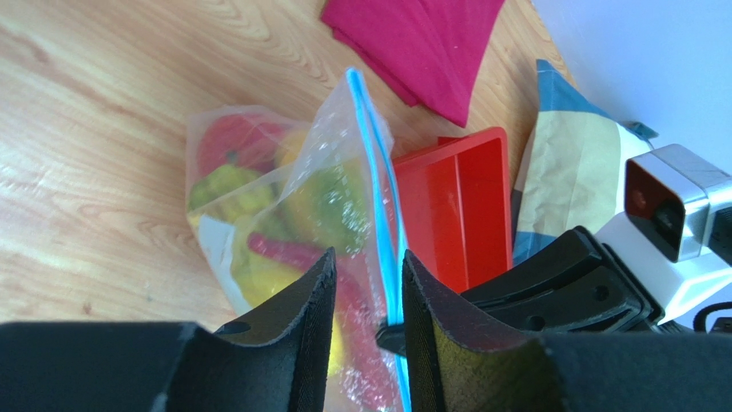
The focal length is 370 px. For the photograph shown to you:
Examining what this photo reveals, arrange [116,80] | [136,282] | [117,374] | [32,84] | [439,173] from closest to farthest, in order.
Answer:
[117,374]
[32,84]
[116,80]
[136,282]
[439,173]

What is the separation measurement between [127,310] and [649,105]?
89.1 cm

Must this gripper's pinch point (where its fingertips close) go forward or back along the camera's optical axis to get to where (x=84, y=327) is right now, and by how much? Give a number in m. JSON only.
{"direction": "back", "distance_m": 0.116}

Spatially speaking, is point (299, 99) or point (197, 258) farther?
point (299, 99)

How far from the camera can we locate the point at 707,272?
6.32 inches

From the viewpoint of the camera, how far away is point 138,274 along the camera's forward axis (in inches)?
12.82

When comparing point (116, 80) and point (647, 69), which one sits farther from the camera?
point (647, 69)

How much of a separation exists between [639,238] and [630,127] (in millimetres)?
747

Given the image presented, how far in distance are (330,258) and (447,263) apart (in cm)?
47.2

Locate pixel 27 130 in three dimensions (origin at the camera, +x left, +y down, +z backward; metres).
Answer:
(0.249, -0.057, -0.265)

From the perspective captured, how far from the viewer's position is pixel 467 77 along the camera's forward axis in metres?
0.497

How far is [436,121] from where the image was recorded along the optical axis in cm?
51.1

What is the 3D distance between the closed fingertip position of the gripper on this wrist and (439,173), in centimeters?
40.3

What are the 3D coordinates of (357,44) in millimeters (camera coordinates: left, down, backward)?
(15, -176, -394)

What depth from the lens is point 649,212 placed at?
0.181m

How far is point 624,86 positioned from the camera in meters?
0.685

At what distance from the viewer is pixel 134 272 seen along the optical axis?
0.324 meters

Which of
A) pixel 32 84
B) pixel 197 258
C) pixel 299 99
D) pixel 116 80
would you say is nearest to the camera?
pixel 32 84

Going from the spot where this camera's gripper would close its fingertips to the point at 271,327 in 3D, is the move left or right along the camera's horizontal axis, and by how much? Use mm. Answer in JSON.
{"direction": "left", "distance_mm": 20}

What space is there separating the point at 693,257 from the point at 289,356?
18.8 centimetres

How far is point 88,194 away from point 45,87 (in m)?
0.082

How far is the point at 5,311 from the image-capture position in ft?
0.908

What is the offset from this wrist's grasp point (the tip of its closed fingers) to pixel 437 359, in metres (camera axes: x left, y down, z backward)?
(-0.013, 0.010, 0.079)

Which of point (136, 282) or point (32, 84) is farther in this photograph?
point (136, 282)

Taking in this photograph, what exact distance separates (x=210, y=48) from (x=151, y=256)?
0.633 ft

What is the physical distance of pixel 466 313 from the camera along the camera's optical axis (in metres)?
0.087

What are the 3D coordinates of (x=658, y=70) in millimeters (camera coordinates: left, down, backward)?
(-489, -236, -624)
